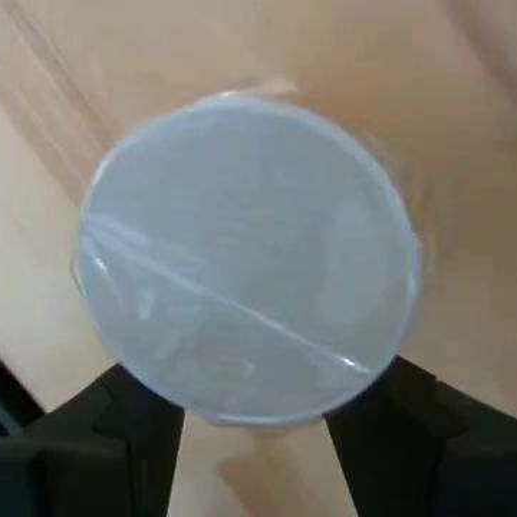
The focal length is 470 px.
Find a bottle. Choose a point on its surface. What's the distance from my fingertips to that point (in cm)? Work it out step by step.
Where the fingertips would meet: at (259, 339), depth: about 10.9 cm
Bottle: at (246, 259), depth: about 5.7 cm
Forward = object depth - fingertip depth = 5.7 - 10.9 = -5.2 cm
Right of the fingertips: about -0.7 cm
Down from the fingertips: about -1.9 cm
Total distance = sqrt(forward^2 + right^2 + down^2) = sqrt((-5.2)^2 + (-0.7)^2 + (-1.9)^2) = 5.6 cm
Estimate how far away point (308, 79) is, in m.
0.100
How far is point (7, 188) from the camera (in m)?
0.128
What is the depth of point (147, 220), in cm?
5.9
